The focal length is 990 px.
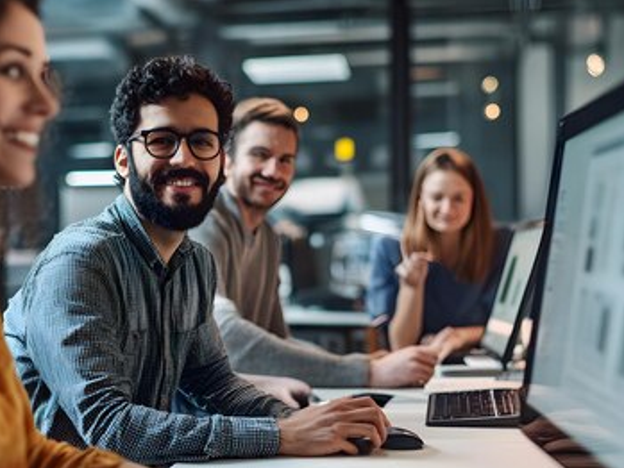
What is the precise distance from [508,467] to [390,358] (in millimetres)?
873

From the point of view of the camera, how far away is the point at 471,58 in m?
7.96

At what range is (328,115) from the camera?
8215 millimetres

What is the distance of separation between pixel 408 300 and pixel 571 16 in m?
5.10

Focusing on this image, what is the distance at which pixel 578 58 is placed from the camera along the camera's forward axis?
25.2 feet

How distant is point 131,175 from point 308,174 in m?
6.22

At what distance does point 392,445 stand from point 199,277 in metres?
0.52

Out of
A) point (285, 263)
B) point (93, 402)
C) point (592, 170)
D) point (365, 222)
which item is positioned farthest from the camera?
point (285, 263)

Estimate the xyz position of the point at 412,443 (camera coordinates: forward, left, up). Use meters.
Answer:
(1.63, -0.16, -0.34)

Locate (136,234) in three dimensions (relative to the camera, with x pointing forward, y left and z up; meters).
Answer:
(1.77, 0.32, 0.00)

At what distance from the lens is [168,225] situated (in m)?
1.79

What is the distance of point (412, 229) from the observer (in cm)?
353

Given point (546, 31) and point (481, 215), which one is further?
point (546, 31)

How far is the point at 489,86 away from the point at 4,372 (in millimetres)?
7149

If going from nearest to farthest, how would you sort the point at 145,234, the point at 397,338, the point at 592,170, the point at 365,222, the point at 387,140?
the point at 592,170 → the point at 145,234 → the point at 397,338 → the point at 365,222 → the point at 387,140

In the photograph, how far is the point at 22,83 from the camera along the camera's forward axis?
984mm

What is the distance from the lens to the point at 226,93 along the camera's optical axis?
187cm

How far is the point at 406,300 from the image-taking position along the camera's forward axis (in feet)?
10.6

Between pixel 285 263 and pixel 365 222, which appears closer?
pixel 365 222

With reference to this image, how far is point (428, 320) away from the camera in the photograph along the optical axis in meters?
3.39

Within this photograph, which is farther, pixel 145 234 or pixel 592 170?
pixel 145 234

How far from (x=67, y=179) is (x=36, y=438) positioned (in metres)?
3.85

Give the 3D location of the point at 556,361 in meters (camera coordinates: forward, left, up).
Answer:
(1.34, -0.32, -0.17)
